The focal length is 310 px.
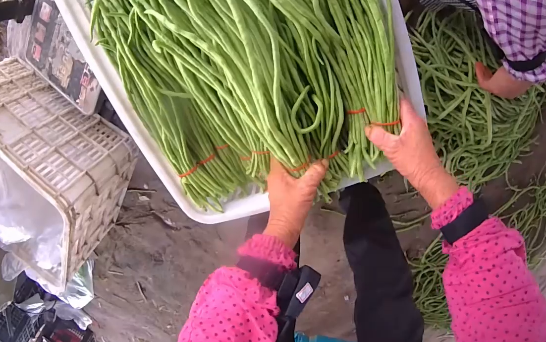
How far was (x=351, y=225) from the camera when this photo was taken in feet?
2.095

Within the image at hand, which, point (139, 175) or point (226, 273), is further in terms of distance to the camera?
point (139, 175)

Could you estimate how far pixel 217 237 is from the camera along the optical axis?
3.266 feet

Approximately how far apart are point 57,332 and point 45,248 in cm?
174.5

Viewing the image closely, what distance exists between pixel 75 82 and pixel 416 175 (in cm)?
74.9

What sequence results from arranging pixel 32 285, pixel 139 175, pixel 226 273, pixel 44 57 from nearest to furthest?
pixel 226 273
pixel 44 57
pixel 139 175
pixel 32 285

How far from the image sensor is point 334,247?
3.191ft

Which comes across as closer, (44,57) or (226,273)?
(226,273)

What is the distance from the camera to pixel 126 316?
139.8 cm

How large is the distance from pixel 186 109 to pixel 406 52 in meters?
0.330

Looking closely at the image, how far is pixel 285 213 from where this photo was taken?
0.371 meters

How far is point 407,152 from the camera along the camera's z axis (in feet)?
1.081

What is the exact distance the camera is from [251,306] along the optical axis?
315 millimetres

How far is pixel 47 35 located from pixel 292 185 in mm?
723

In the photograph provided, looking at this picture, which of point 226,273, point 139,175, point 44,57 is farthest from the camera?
point 139,175

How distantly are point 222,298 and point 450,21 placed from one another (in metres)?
0.660

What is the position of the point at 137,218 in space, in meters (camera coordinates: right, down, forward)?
(-0.473, 0.173, 0.990)

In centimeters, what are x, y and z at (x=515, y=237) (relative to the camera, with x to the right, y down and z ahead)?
(26.9, 8.0, 25.3)

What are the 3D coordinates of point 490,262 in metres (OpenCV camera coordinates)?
(0.229, 0.100, 0.249)

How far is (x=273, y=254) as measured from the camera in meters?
0.343

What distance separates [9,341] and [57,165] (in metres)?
1.253

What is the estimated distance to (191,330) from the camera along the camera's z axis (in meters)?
0.299
